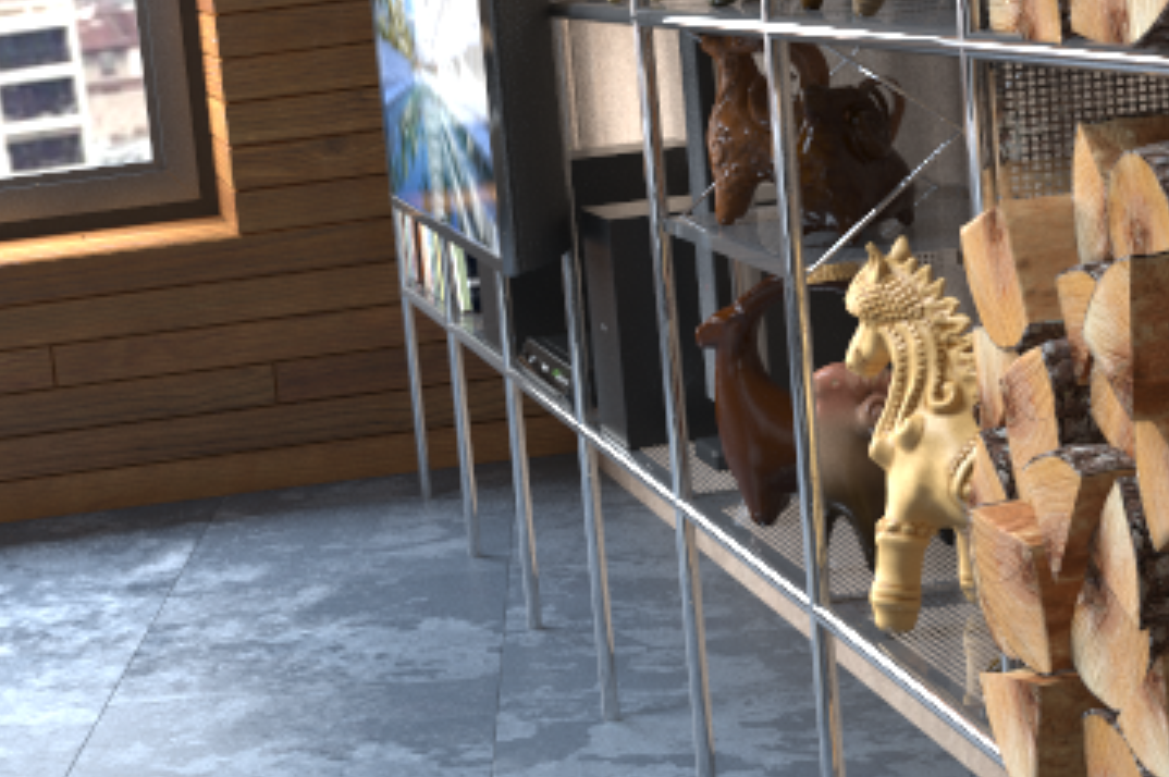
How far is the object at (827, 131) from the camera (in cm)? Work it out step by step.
Endpoints: (708, 121), (901, 121)
Physical span ≈ 21.4 cm
Span in the image = 901 − 708 = 193 px
Focal length ≈ 2900 px
Distance = focal length × physical span / span in the image = 2900 × 21.4 / 193 = 321.6 cm
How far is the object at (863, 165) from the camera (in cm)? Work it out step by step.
Endpoints: (854, 82), (854, 227)
Physical span ≈ 14.9 cm
Span in the image = 227 − 82 = 145 px
Distance = focal length × physical span / span in the image = 2900 × 14.9 / 145 = 298.0 cm
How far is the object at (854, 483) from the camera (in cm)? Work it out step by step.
Endpoints: (822, 365), (822, 579)
Physical span ≈ 22.1 cm
Span in the image = 579 − 365 = 214 px
Distance = focal length × physical span / span in the image = 2900 × 22.1 / 214 = 299.5 cm
